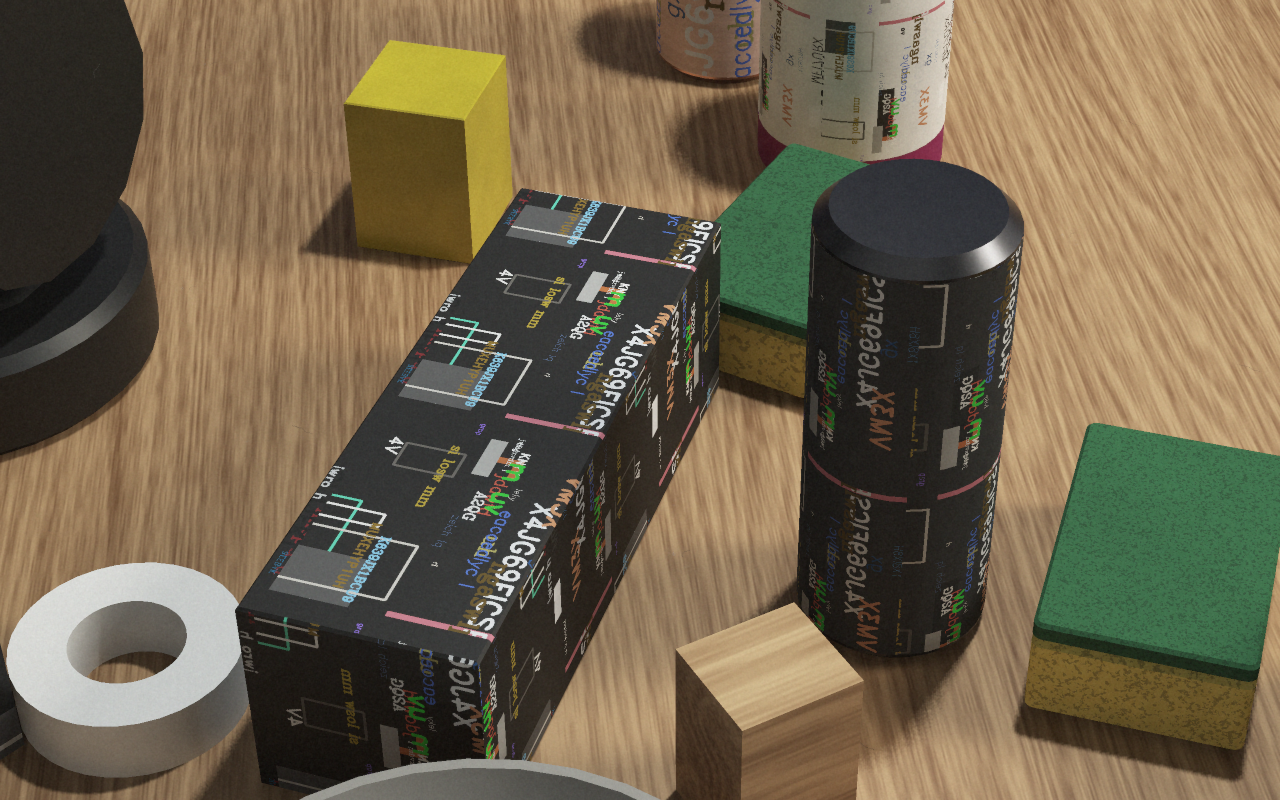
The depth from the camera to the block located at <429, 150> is 79 centimeters.
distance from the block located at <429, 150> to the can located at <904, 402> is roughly 25 centimeters
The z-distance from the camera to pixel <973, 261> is 58 centimeters.
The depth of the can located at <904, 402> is 60 centimeters.
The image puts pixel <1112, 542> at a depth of 65 centimeters.
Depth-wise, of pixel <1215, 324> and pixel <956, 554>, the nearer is pixel <956, 554>.
